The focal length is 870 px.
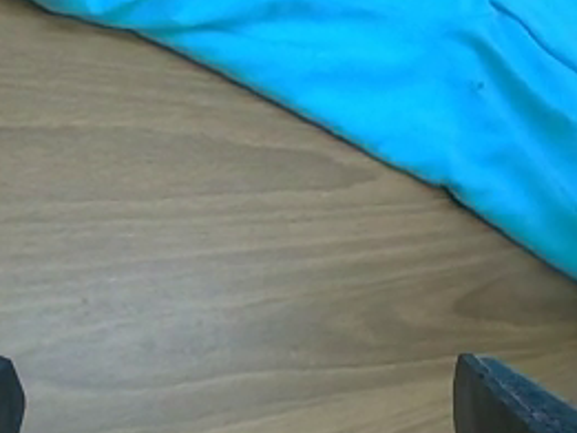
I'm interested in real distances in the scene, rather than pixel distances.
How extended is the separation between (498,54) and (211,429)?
24.4 cm

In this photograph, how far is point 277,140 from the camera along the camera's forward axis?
0.360 metres

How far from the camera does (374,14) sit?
1.288 feet

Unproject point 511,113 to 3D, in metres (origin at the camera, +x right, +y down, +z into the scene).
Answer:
(0.113, -0.052, 0.446)

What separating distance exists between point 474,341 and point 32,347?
215 mm

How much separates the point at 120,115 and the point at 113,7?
38 mm

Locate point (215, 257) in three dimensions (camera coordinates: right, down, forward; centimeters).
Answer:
(-2.8, 1.6, 32.6)

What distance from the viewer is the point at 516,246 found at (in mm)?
442

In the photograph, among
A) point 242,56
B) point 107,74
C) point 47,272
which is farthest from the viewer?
point 242,56

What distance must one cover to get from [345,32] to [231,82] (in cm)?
6.2

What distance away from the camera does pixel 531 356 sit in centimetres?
42.9

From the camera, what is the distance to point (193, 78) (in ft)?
1.118

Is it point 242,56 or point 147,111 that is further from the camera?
point 242,56

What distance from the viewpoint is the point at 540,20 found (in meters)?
0.483

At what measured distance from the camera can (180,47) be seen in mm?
334

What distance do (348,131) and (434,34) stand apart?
0.076 m

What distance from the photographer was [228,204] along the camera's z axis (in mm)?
336

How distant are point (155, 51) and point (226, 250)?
8.0cm

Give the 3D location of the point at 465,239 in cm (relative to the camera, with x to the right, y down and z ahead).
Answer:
(8.5, 1.2, 41.9)

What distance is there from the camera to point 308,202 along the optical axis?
1.187ft

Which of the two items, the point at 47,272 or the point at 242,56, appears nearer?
the point at 47,272

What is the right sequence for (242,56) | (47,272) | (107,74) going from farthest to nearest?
(242,56), (107,74), (47,272)
